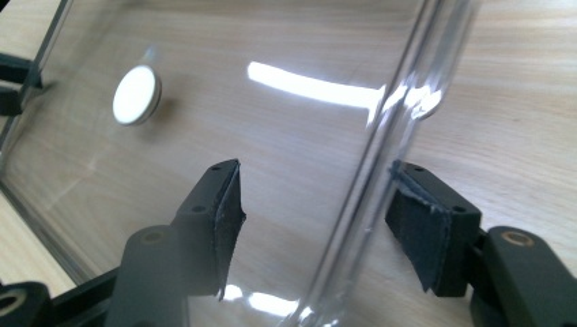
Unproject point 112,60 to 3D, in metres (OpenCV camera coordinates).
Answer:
(-0.143, -0.083, 0.239)

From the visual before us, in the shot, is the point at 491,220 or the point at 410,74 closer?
the point at 491,220

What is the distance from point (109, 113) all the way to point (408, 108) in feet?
0.669

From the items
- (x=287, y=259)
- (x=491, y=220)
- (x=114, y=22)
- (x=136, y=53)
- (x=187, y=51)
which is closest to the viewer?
(x=491, y=220)

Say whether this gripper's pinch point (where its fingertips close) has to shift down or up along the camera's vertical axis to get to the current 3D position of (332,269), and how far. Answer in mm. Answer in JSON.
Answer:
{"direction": "down", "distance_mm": 35}

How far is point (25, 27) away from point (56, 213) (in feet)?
0.922

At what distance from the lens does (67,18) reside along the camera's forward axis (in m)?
0.305

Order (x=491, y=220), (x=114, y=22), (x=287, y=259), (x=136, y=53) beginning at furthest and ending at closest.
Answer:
1. (x=114, y=22)
2. (x=136, y=53)
3. (x=287, y=259)
4. (x=491, y=220)

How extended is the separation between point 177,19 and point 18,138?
0.615 ft

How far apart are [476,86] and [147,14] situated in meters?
0.243

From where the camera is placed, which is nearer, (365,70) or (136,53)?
(365,70)

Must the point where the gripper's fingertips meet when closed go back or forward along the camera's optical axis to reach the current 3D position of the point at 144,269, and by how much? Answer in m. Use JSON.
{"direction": "back", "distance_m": 0.058}

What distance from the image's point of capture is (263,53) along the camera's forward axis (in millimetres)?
169

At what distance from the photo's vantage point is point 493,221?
9.8 centimetres

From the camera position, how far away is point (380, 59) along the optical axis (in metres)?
0.136

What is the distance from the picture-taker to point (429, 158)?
0.368 feet

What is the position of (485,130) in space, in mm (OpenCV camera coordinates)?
(72, -12, 107)

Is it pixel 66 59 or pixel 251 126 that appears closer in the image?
pixel 251 126

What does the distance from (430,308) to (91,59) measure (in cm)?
30.2

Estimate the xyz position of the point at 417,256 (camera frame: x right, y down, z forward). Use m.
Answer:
(0.035, 0.025, 0.079)

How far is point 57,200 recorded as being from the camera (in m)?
0.208

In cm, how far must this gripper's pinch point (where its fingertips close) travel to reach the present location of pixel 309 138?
3.3

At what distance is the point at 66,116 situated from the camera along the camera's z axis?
0.791 ft

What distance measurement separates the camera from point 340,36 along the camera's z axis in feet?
0.493

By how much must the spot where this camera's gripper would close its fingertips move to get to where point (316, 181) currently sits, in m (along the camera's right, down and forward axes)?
(0.004, 0.002, 0.018)

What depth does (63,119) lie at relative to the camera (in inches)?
9.48

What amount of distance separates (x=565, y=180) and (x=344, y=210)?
7.1 cm
